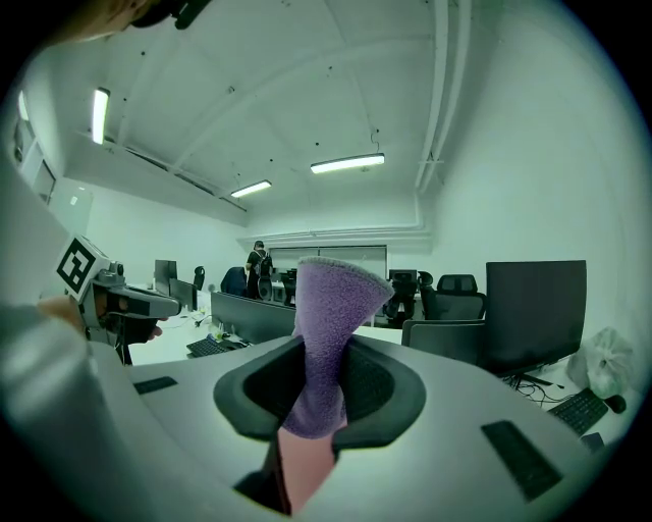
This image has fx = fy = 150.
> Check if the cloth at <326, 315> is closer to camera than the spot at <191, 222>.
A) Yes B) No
A
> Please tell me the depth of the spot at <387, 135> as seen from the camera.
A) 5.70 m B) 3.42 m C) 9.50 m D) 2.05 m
D
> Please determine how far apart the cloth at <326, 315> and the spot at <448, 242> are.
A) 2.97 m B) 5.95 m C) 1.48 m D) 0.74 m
A
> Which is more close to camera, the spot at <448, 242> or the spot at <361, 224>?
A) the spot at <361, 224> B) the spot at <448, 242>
B
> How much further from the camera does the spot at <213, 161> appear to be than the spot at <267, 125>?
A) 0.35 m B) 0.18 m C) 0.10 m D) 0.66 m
D
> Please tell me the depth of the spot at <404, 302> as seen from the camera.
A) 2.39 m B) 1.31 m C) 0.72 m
A
